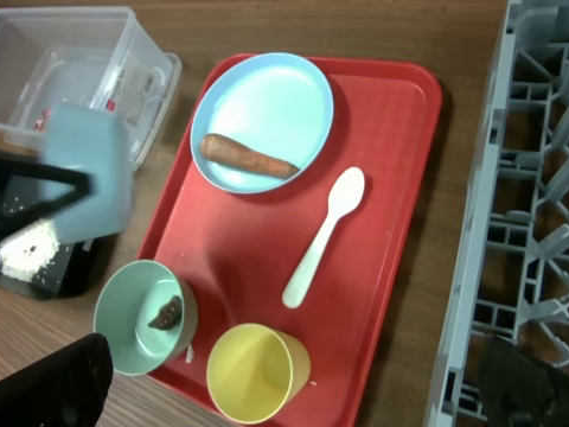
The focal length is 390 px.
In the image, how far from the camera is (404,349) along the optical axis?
0.35m

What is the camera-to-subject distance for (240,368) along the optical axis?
34.0 centimetres

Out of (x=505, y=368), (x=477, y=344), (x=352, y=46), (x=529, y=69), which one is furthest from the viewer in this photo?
(x=352, y=46)

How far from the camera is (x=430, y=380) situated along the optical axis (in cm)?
33.6

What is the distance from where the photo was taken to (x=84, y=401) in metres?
0.09

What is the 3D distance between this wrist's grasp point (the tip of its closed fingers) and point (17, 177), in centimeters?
25.1

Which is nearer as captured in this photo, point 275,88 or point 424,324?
point 424,324

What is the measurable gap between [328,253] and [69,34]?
52.5 centimetres

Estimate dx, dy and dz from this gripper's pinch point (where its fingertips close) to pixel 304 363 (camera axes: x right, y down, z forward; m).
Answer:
(0.016, 0.100, 0.250)

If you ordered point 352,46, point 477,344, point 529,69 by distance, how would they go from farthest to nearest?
point 352,46 → point 529,69 → point 477,344

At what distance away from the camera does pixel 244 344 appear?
0.34m

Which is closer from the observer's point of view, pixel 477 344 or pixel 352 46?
pixel 477 344

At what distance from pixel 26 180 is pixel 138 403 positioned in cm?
29.2

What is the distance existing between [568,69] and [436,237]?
7.38 inches

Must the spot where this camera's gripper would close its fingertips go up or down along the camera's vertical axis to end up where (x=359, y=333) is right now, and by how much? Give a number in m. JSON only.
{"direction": "down", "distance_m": 0.081}

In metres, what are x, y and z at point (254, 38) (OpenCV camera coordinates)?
(-0.041, -0.240, 0.527)

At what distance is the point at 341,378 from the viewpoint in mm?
361

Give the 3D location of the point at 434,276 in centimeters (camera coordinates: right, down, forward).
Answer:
(14.1, 6.0, 35.8)

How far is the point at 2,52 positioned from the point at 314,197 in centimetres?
58.0

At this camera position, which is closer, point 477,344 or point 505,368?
point 505,368

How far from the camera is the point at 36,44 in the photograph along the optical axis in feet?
2.12

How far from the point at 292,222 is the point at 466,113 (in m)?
0.21

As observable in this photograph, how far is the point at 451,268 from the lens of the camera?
35.4 cm

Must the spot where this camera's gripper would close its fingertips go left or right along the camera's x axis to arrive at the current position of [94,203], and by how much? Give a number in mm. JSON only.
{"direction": "left", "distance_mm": 143}

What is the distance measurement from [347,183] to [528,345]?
0.708ft

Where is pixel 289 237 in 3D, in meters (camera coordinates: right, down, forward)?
(0.006, 0.027, 0.421)

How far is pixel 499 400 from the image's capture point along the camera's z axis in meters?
0.08
